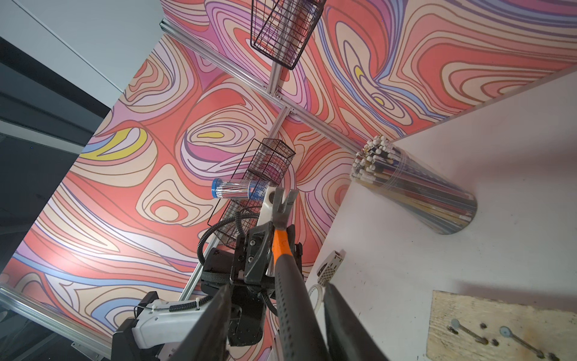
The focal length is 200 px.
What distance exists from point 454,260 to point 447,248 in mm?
23

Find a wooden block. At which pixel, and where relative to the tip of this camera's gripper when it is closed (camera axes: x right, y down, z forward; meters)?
(499, 328), offset (0.232, 0.094, 0.117)

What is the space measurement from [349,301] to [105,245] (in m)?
0.769

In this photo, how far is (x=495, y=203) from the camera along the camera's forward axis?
1.010 ft

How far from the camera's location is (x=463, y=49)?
0.383 m

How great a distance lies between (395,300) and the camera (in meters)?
0.385

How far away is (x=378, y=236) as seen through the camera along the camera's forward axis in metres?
0.514

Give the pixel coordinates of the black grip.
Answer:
(290,300)

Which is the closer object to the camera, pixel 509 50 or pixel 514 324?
pixel 514 324

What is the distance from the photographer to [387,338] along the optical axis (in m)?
0.361

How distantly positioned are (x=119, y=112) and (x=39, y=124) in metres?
1.451

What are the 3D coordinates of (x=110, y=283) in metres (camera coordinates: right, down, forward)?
(-0.551, 0.315, 0.662)

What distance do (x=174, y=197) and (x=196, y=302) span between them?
428 millimetres

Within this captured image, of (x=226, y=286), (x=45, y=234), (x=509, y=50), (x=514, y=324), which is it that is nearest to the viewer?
(x=226, y=286)

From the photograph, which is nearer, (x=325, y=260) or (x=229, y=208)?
(x=325, y=260)

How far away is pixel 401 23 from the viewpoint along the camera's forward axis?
405 millimetres

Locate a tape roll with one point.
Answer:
[315,293]

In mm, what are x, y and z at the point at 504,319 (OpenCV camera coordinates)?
(238, 136, 213)

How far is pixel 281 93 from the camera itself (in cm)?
81.3

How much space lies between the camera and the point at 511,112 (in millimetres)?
355
